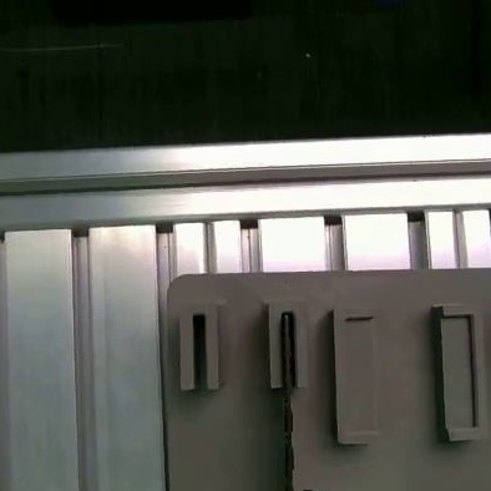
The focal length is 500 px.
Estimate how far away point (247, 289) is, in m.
0.224
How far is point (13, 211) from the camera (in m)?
0.229
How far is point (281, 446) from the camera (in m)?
0.221
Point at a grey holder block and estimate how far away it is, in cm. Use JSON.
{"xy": [459, 354], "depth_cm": 21.4}
